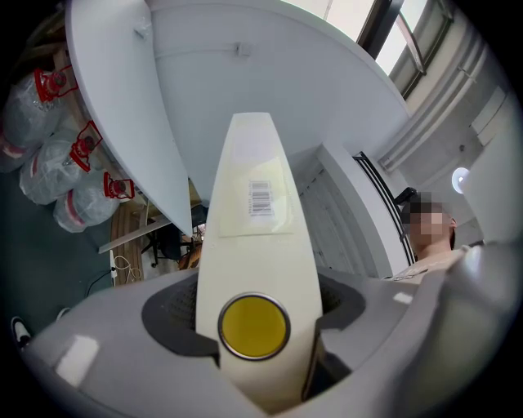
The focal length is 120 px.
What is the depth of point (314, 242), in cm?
235.6
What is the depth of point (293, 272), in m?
0.078
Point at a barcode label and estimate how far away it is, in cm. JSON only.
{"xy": [260, 193], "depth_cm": 11.1}
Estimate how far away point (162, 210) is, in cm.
38.5
